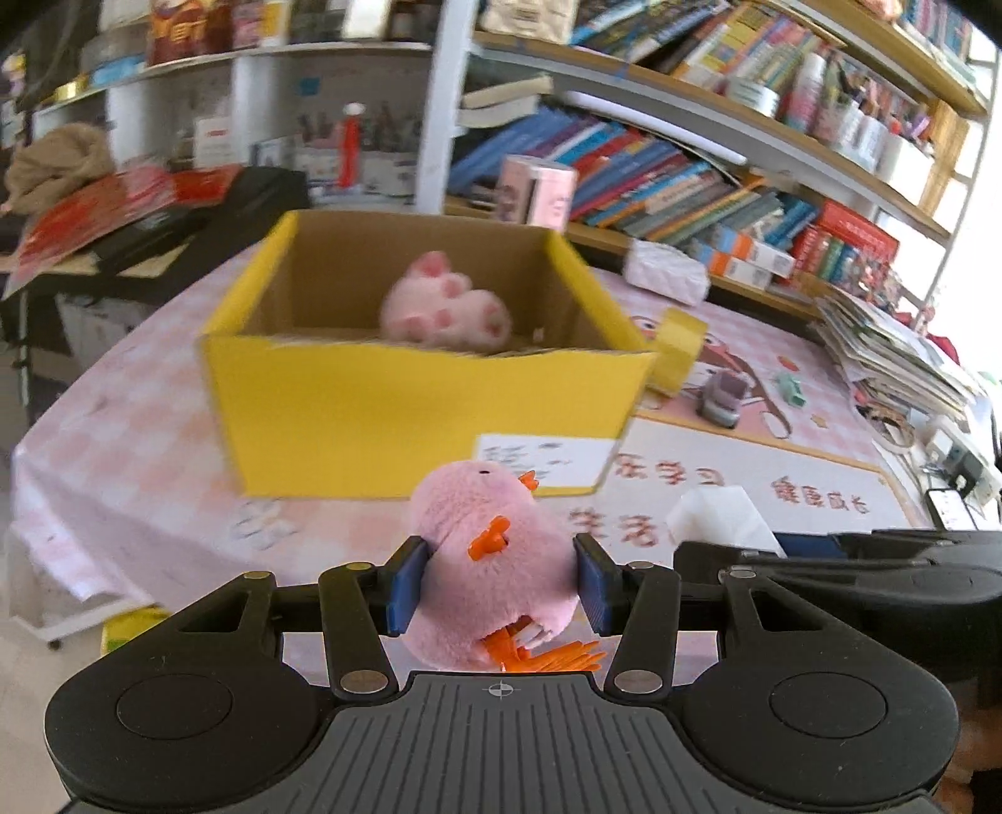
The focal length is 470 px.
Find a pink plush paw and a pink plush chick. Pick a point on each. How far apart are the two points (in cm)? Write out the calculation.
Pink plush paw: pixel (448, 310), depth ≈ 36.6 cm
Pink plush chick: pixel (495, 564), depth ≈ 12.2 cm
Difference across the image ≈ 13.9 cm
Depth difference = 36.6 − 12.2 = 24.4 cm
Distance = √(difference across the image² + depth difference²) = √(13.9² + 24.4²) = 28.1 cm
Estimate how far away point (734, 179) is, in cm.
62.6
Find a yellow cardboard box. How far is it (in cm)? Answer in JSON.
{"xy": [408, 426], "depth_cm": 24.9}
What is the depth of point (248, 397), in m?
0.213
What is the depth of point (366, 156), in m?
0.750
